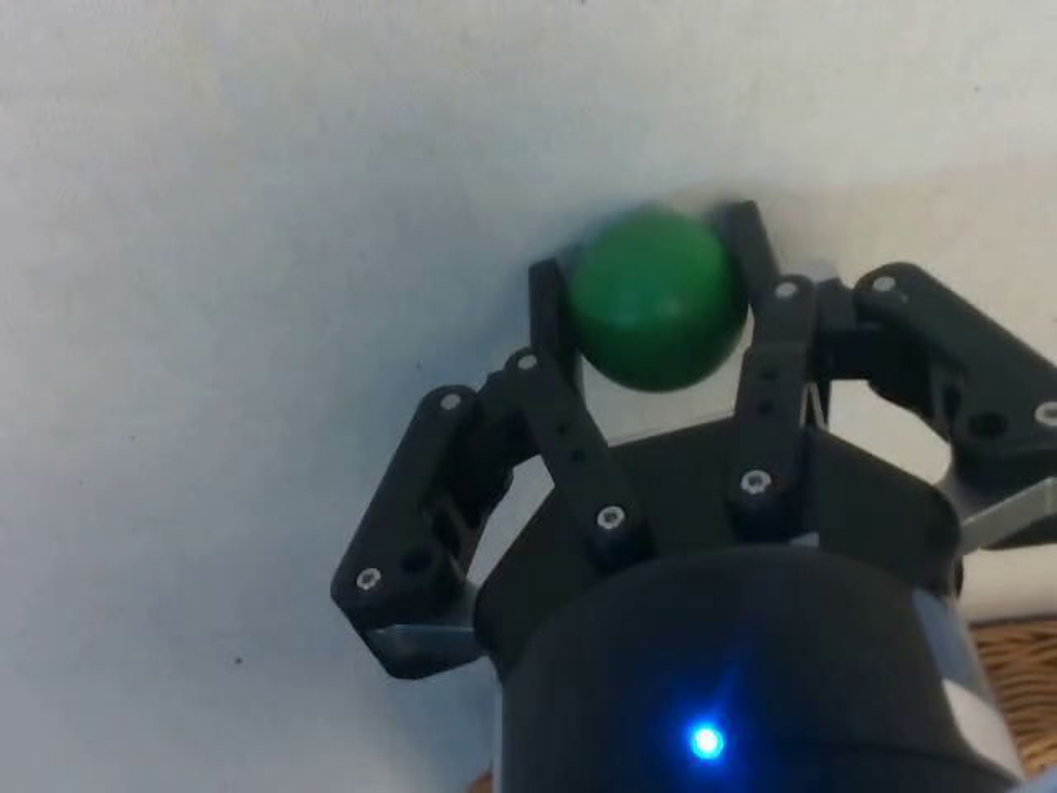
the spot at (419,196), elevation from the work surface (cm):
0
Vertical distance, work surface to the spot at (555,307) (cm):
3
